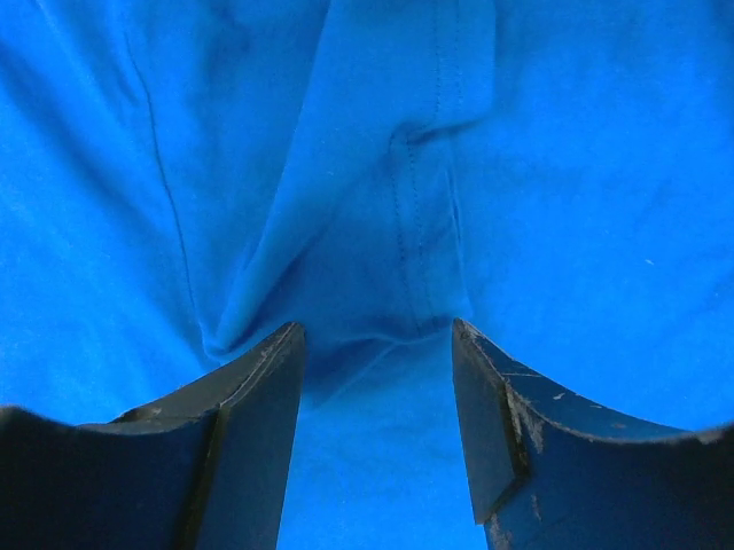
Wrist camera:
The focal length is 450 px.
By what amount is the surface at (284,47) deeper than the surface at (524,525)? A rough figure will do. Use a full sentence.
Along the optical axis, the surface at (284,47) is offset behind the surface at (524,525) by 0.07 m.
What is the distance between the camera and the surface at (344,135)? A rough figure will do. Use a full sentence.
The range from the camera to the surface at (344,135) is 0.14 m.
Give me the depth of the surface at (255,419). A rough figure will do. Use a full sentence.
The depth at the surface at (255,419) is 0.09 m.
How far is the surface at (284,47) to the surface at (524,525)? A rough figure will do. Use a full sentence.
A string stretched from the surface at (284,47) to the surface at (524,525) would measure 0.15 m.
Say the depth of the surface at (564,376). A rough figure will do. Use a full sentence.
In camera coordinates, the surface at (564,376) has a depth of 0.16 m.
